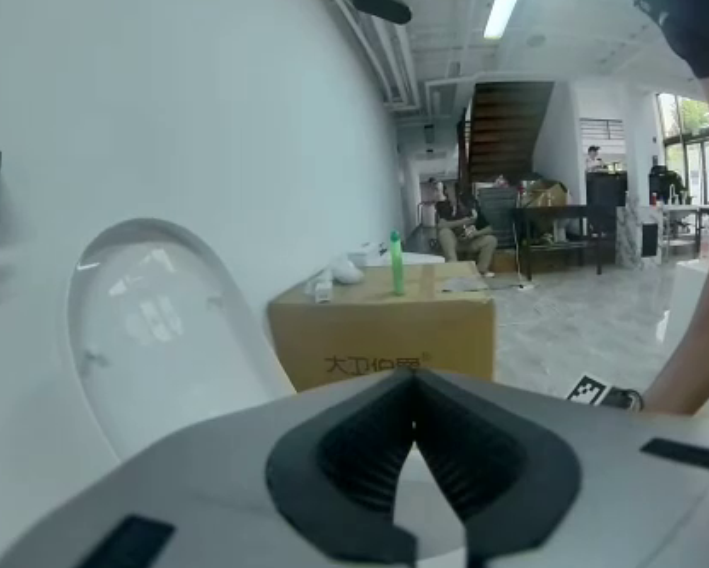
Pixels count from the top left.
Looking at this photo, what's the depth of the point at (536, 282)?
Around 282.5 centimetres

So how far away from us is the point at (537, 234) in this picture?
Around 308.3 centimetres

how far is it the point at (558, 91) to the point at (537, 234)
Around 254.8 centimetres

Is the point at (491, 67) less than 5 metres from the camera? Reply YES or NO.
YES

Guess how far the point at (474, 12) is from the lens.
Around 169.8 centimetres

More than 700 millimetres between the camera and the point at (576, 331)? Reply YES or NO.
YES

